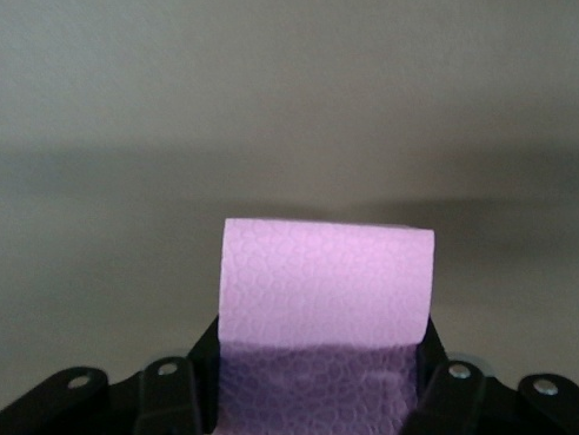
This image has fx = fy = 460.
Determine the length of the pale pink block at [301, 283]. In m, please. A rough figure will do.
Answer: 0.06
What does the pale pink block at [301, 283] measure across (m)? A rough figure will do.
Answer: 0.03
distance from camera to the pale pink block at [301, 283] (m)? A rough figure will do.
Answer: 0.12
